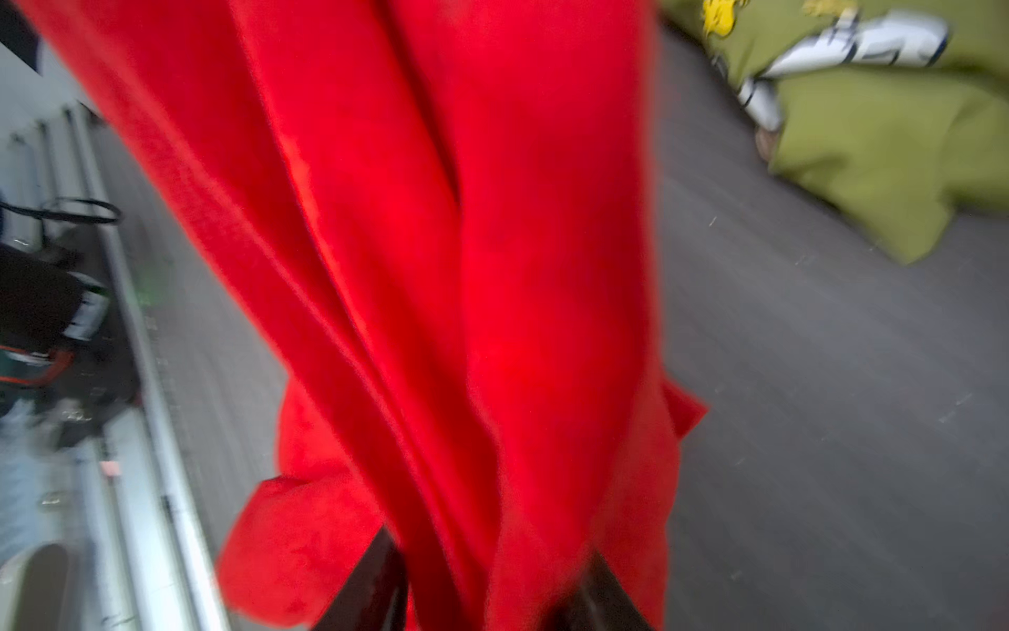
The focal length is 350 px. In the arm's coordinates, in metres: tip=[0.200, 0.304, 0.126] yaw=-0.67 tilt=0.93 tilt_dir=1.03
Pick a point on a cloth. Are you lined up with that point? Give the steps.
Cloth: at (877, 82)
Going straight down, the gripper lands at: (513, 510)
Error right in the picture ≈ 0.215 m
Error up in the picture ≈ 0.199 m
Picture right, in the arm's axes = (cos(yaw), sin(yaw)) = (cos(-0.67), sin(-0.67)) = (0.784, -0.621)
Picture up, in the arm's axes = (-sin(yaw), cos(yaw)) = (0.621, 0.784)
Move = error right * picture right + error up * picture up = 0.215 * (0.784, -0.621) + 0.199 * (0.621, 0.784) = (0.292, 0.023) m
New position = tip + move = (0.200, 0.304) + (0.292, 0.023) = (0.492, 0.327) m
Length of the move = sqrt(0.292^2 + 0.023^2) = 0.293 m
Lined up (within 0.02 m)? 0.293 >= 0.02, so no
